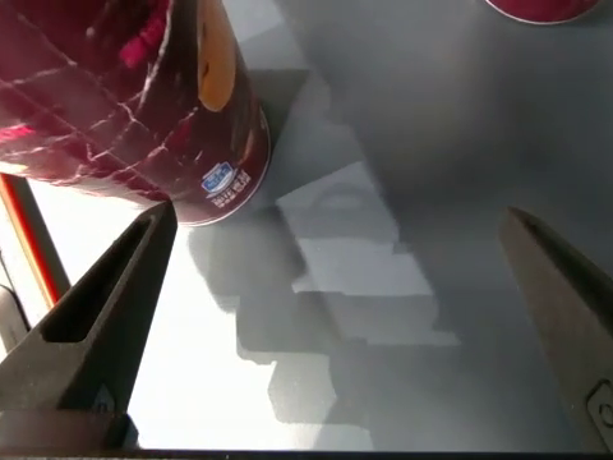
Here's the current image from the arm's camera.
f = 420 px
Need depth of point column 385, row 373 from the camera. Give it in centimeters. ~17.7 cm
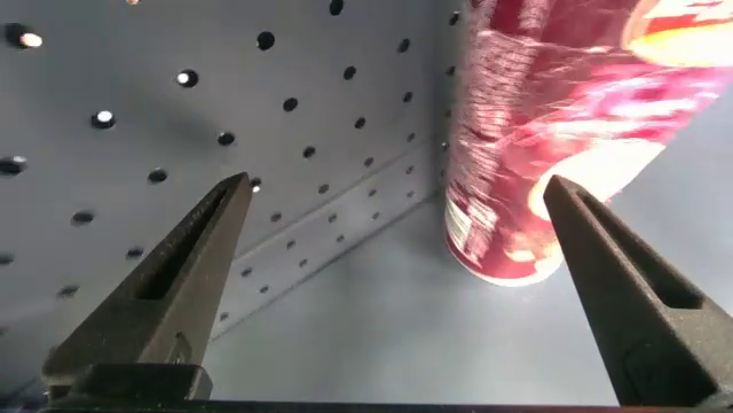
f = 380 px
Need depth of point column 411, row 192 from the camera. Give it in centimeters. ~22.0 cm
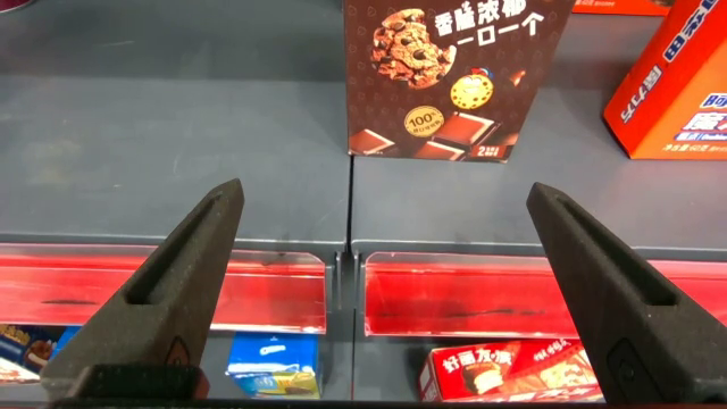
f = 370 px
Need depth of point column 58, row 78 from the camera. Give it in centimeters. ~26.1 cm
